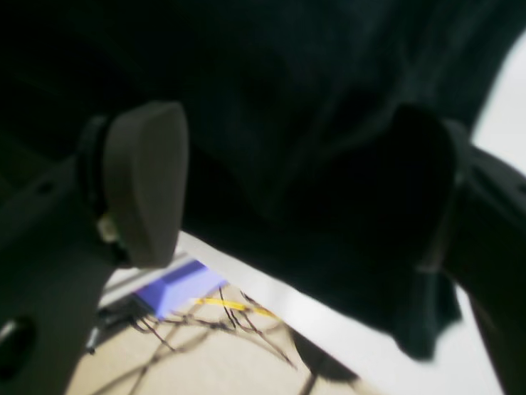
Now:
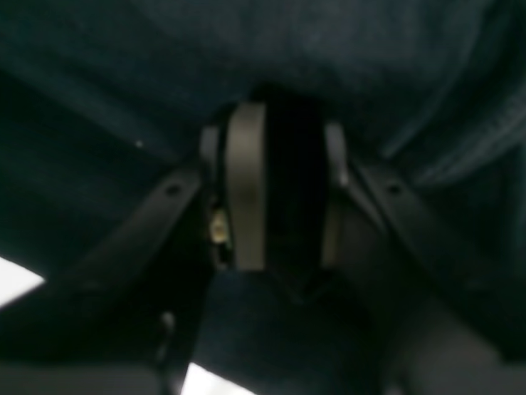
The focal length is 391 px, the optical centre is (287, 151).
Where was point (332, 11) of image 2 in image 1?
out of view
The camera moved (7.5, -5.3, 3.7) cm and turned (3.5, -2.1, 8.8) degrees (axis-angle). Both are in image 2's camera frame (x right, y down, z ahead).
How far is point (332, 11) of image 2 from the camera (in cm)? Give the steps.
Same point in image 1: out of view, so can't triangulate
Depth ~ 10.8 cm
